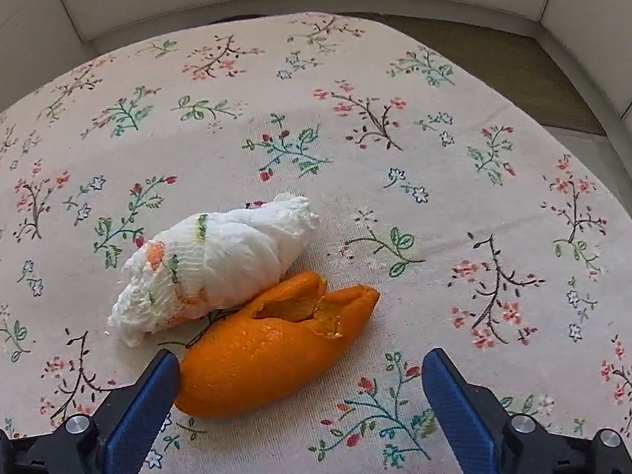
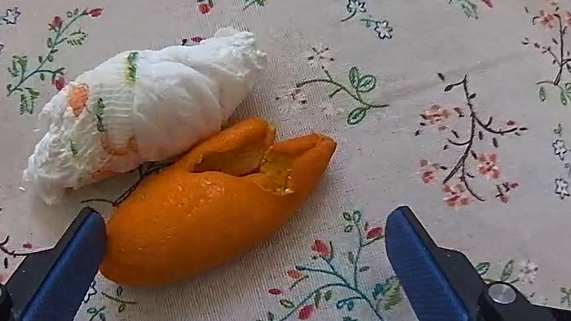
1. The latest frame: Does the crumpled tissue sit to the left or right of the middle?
Left.
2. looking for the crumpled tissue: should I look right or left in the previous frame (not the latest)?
Left.
